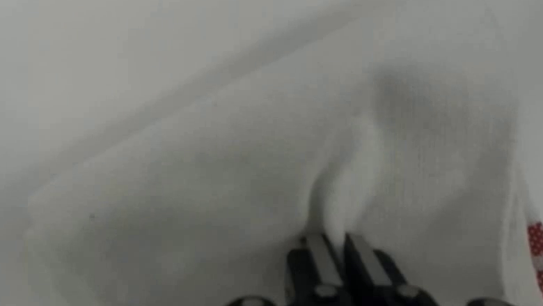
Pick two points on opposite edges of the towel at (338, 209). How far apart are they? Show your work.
True span ≈ 16.1 cm
Edges: (48, 298), (515, 156)
Apparent span = √((515 − 48)² + (298 − 156)²) = 488 px
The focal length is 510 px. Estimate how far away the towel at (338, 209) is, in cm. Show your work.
Depth = focal length × true span ÷ apparent span = 510 × 16.1 ÷ 488 = 16.8 cm
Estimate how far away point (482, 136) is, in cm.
16.1
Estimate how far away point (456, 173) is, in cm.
16.4
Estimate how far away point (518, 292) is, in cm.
17.1
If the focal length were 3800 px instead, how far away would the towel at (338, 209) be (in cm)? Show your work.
Depth = focal length × true span ÷ apparent span = 3800 × 16.1 ÷ 488 = 125.4 cm
